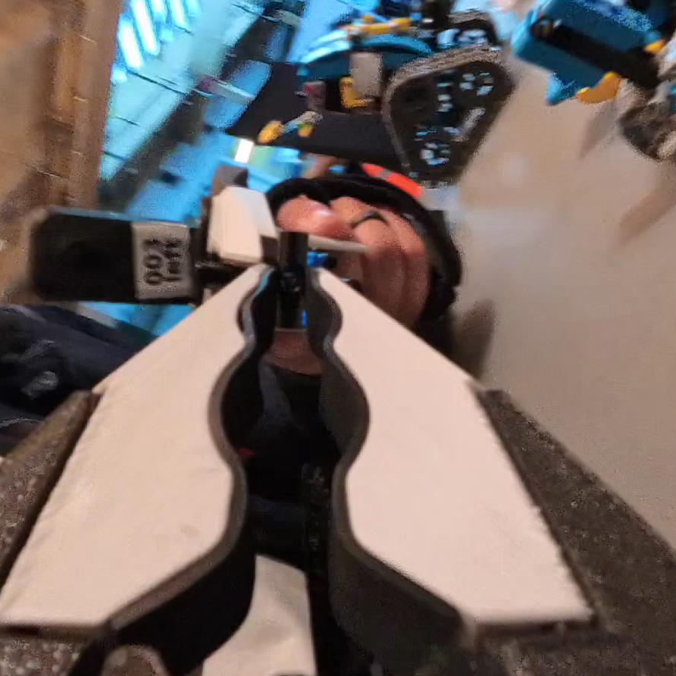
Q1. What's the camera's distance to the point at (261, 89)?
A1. Around 56.7 in.

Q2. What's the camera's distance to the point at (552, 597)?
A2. Around 2.7 in.

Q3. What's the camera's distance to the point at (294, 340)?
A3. Around 11.3 in.

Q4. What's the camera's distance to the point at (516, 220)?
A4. Around 13.7 in.

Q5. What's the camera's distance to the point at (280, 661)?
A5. Around 12.5 in.

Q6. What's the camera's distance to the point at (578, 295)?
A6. Around 9.8 in.

